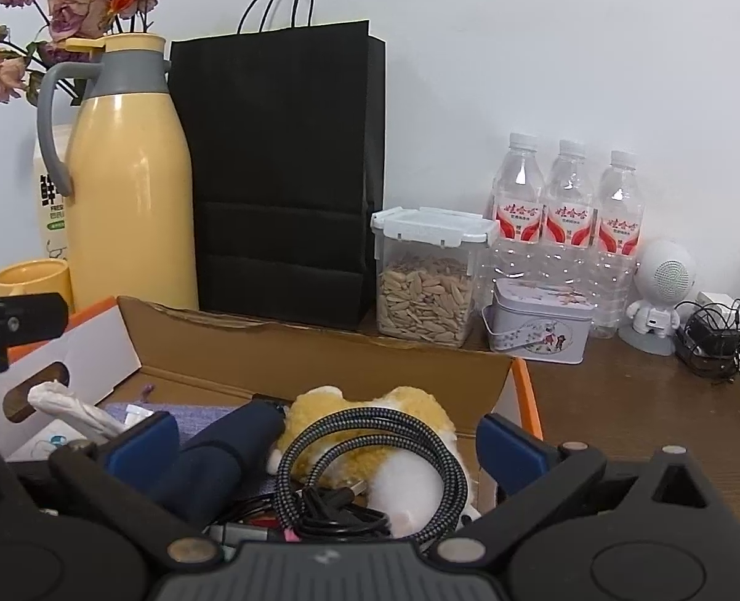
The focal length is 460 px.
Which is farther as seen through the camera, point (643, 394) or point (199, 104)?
point (199, 104)

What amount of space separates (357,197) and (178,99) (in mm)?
254

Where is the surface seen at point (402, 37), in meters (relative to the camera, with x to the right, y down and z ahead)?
(0.047, -0.324, 0.498)

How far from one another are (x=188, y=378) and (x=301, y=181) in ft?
0.769

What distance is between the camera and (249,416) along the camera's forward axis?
23.6 cm

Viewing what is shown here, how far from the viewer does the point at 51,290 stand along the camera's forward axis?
0.382 m

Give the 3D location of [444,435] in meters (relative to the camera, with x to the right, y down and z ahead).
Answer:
(0.042, 0.074, 0.242)

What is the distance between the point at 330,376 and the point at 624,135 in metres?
0.462

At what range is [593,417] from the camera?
0.356 m

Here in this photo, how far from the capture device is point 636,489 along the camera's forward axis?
0.224ft

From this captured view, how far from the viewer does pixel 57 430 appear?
19.7cm

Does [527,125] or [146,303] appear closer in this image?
[146,303]

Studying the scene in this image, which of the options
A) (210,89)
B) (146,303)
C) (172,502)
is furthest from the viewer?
(210,89)

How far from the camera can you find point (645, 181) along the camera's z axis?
49.3 centimetres

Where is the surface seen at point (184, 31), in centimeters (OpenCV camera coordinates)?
(-25.7, -39.1, 53.5)

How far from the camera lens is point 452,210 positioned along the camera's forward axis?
20.88 inches

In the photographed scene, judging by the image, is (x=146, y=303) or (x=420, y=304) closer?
(x=146, y=303)

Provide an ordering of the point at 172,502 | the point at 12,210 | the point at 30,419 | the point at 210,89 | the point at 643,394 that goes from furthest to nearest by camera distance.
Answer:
1. the point at 12,210
2. the point at 210,89
3. the point at 643,394
4. the point at 30,419
5. the point at 172,502

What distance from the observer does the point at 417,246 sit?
0.443 metres

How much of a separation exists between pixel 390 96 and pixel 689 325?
48.3cm

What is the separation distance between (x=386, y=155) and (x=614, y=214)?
0.939ft

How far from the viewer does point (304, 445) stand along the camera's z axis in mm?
216

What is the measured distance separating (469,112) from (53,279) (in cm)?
50.5
